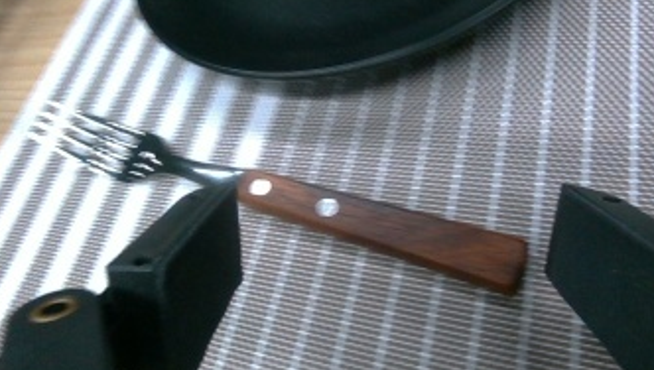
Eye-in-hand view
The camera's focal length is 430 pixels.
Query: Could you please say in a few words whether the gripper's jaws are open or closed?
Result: Open, with jaws apart
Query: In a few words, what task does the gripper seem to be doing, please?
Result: Reaching to pick up the fork
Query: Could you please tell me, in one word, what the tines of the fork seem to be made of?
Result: Metal
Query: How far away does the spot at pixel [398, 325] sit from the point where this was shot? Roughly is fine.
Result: Approximately 126 mm.
